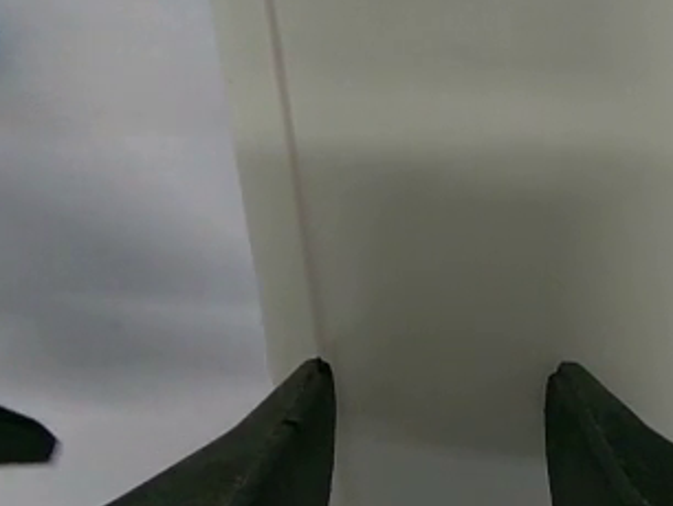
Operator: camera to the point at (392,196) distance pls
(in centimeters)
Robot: 14.4 cm
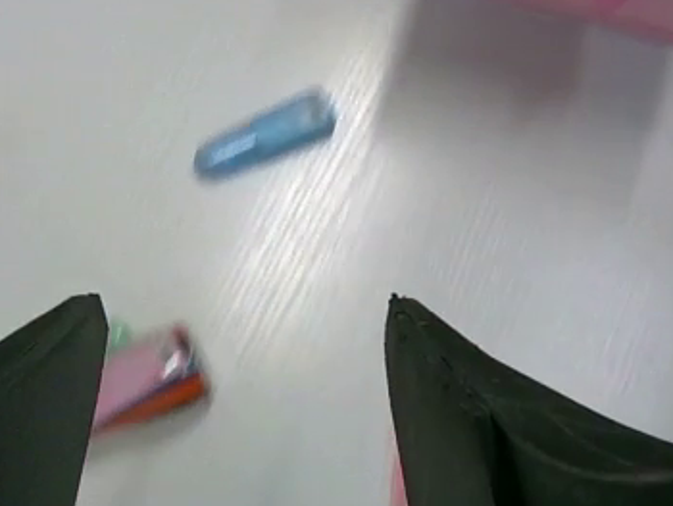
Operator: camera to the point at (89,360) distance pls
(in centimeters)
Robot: 14.0 cm
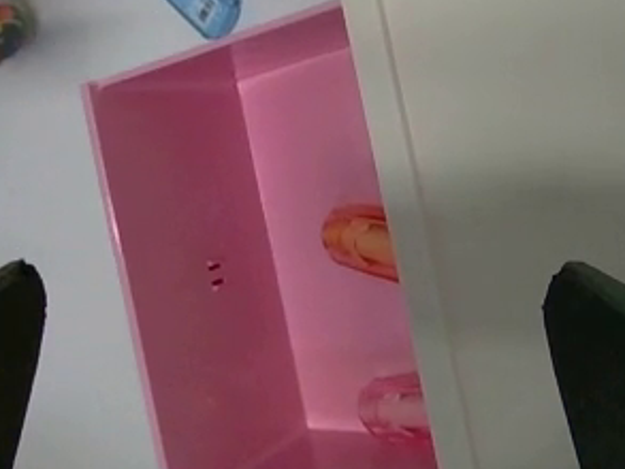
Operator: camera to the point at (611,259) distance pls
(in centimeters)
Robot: 18.3 cm
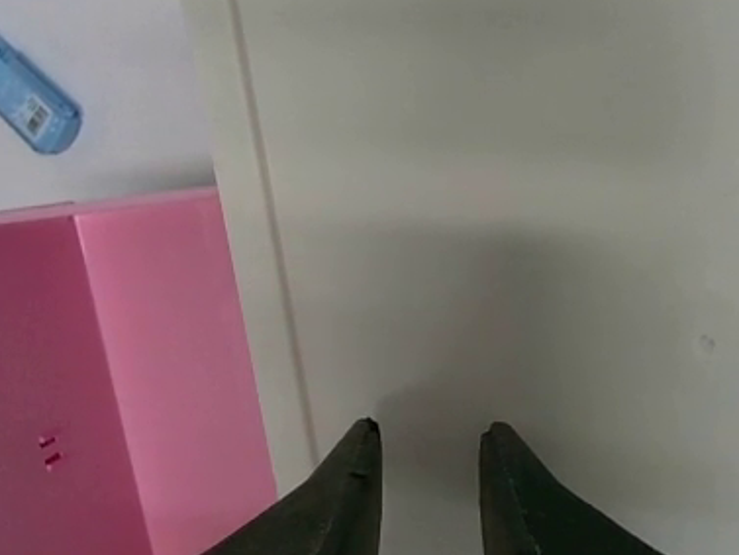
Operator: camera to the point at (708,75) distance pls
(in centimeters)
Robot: 12.1 cm
